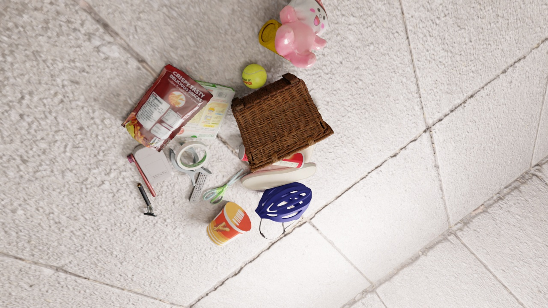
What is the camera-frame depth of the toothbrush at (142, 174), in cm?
113.0
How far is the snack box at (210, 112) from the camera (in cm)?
106.6
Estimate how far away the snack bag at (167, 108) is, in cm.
98.0
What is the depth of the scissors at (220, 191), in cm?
133.8
